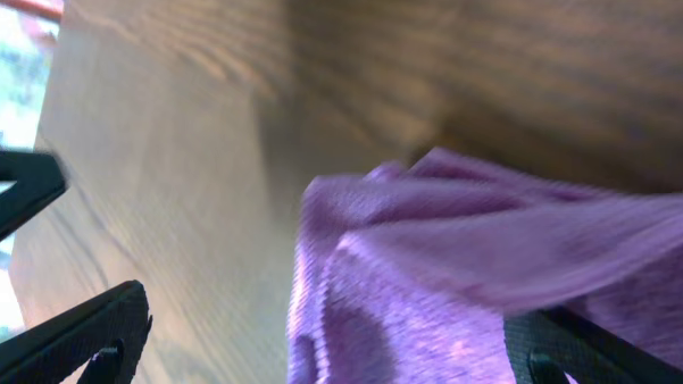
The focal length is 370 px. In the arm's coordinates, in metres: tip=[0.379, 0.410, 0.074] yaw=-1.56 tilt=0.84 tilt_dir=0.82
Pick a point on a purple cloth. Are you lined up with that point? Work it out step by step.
Purple cloth: at (454, 242)
Spot straight below the gripper: (441, 277)
Gap right in the image ≈ 0.019 m
Gap up in the image ≈ 0.017 m
Image right, in the arm's axes = (cos(yaw), sin(yaw)) = (cos(-1.56), sin(-1.56)) = (0.011, -1.000)
Image up, in the arm's axes = (-sin(yaw), cos(yaw)) = (1.000, 0.011)
Move = gap right × image right + gap up × image up = 0.019 × (0.011, -1.000) + 0.017 × (1.000, 0.011) = (0.017, -0.019) m
Goal = tip + move = (0.379, 0.410) + (0.017, -0.019) = (0.396, 0.391) m
Length of the move = √(0.017² + (-0.019)²) = 0.025 m
Lined up (within 0.02 m)? 0.025 ≥ 0.02, so no
